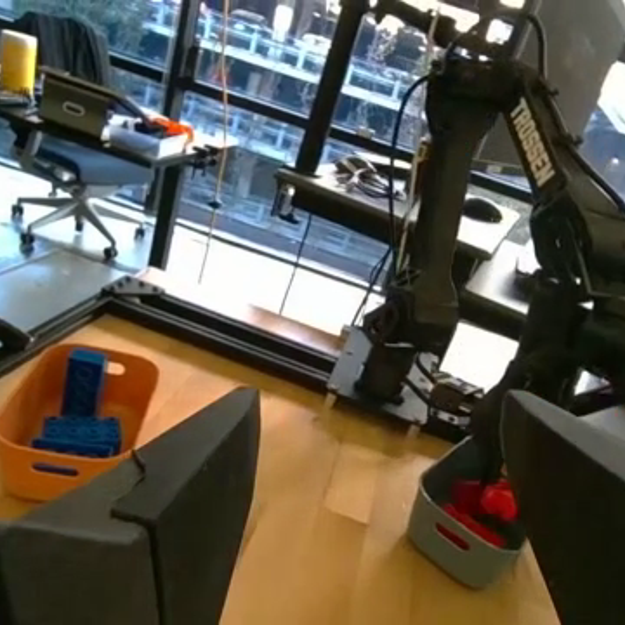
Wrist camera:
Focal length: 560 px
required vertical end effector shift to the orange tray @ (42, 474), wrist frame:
19.8 centimeters down
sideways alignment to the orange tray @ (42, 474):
22.8 centimeters left
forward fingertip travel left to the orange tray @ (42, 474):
25.5 centimeters
